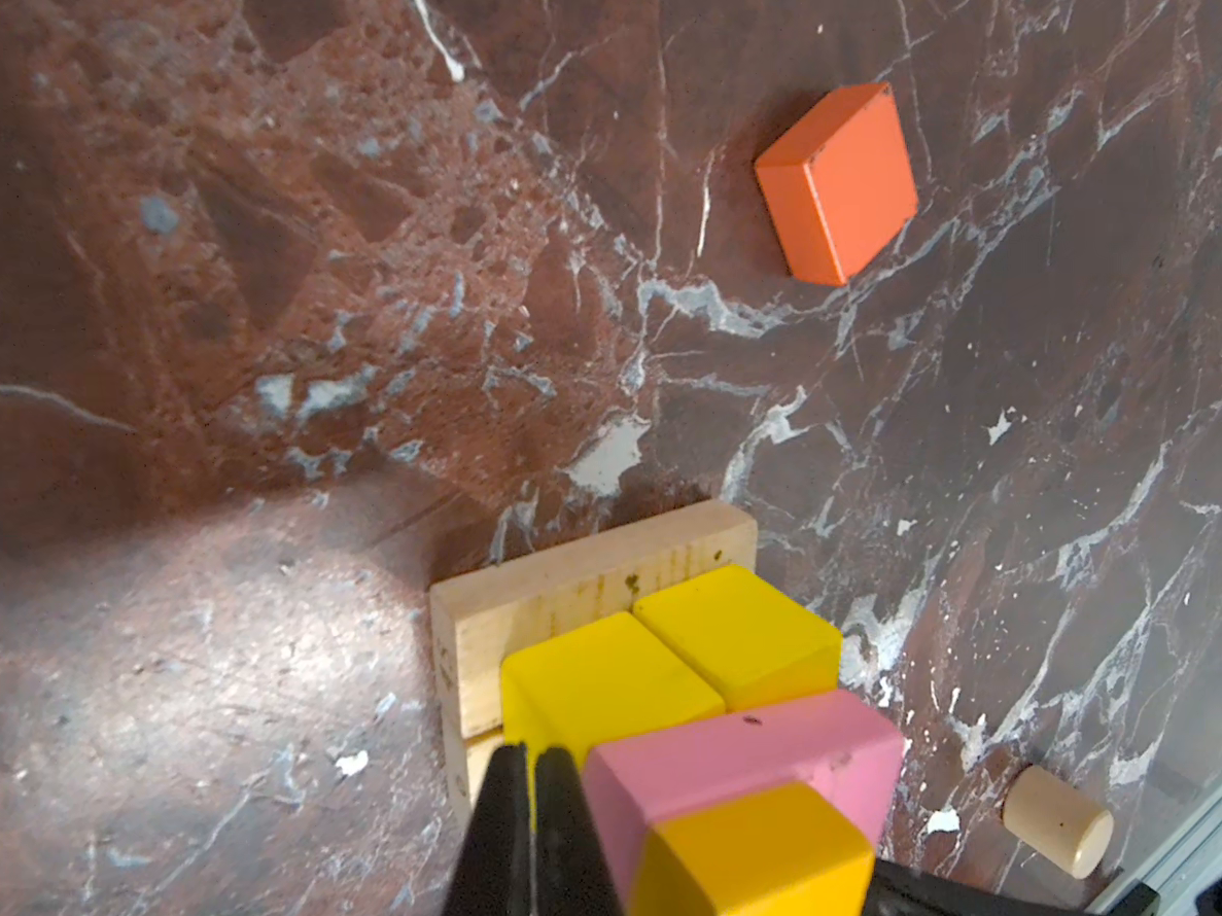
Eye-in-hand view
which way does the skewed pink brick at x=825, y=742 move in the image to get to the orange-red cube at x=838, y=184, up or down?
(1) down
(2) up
2
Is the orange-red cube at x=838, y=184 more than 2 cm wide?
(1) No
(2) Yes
2
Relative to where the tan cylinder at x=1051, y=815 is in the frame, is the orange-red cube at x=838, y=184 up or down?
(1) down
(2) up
2
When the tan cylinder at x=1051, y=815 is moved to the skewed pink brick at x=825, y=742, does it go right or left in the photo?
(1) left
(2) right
1
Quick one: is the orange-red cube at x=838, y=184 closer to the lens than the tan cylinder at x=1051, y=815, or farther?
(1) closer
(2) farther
1
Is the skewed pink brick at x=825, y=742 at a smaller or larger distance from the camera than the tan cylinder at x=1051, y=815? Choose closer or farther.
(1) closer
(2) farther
1
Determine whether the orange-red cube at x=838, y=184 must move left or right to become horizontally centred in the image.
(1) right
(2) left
2
